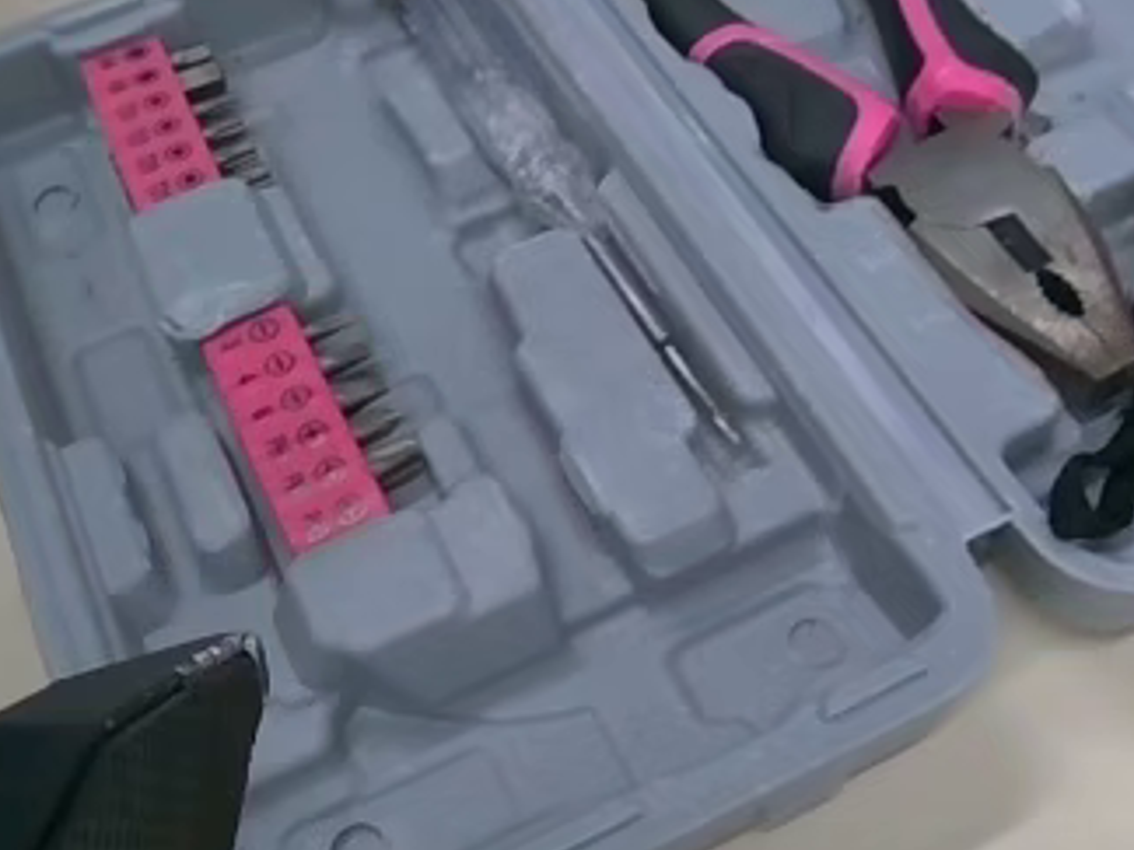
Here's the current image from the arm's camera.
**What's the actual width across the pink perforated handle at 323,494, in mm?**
16

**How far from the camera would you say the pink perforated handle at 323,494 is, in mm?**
206

